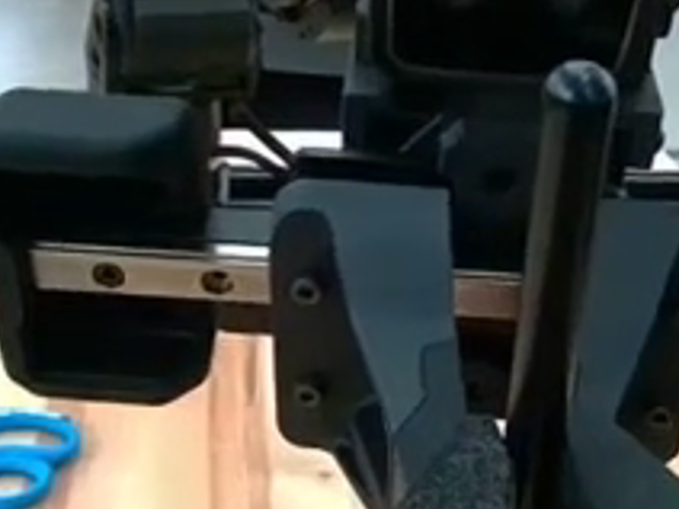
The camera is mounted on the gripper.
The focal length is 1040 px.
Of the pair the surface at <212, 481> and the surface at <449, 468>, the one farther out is the surface at <212, 481>.
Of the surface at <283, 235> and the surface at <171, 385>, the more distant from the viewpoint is the surface at <171, 385>.
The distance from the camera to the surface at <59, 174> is nineteen centimetres.
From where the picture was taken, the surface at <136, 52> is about fifty-four centimetres away.
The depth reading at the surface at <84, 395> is twenty-one centimetres.
